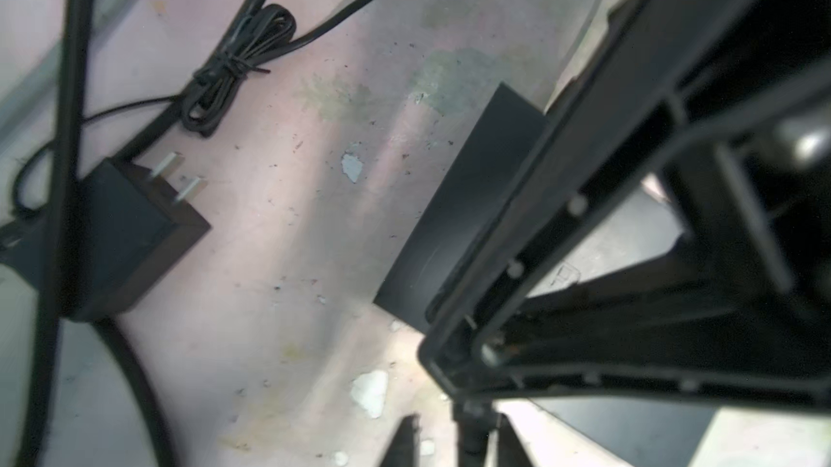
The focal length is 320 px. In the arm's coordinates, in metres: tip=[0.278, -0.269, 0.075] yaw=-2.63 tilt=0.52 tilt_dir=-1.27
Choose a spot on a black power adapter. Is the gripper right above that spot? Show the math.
Black power adapter: pixel (127, 234)
Where the gripper would land: (450, 426)
Offset right in the image ≈ -0.119 m
Offset up in the image ≈ 0.054 m
Image right, in the arm's axes = (cos(yaw), sin(yaw)) = (cos(-2.63), sin(-2.63)) = (-0.872, -0.490)
Image up, in the arm's axes = (-sin(yaw), cos(yaw)) = (0.490, -0.872)
Move = offset right * image right + offset up * image up = -0.119 * (-0.872, -0.490) + 0.054 * (0.490, -0.872) = (0.130, 0.011) m
Target = tip + move = (0.278, -0.269) + (0.130, 0.011) = (0.408, -0.258) m
Distance to move = sqrt(0.130^2 + 0.011^2) = 0.130 m
Lined up (within 0.02 m)? 0.130 >= 0.02, so no
